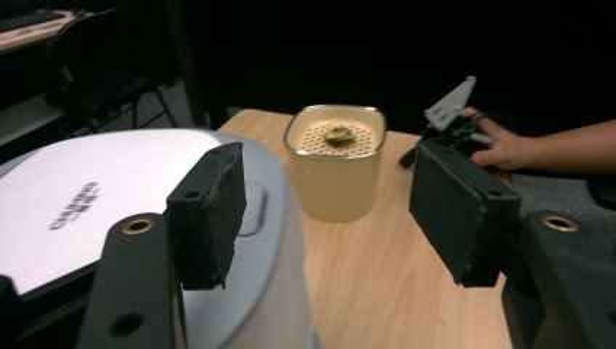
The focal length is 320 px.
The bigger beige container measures 12.0 cm across.
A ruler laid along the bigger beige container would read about 18.7 cm.
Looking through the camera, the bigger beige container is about 41.9 cm away.
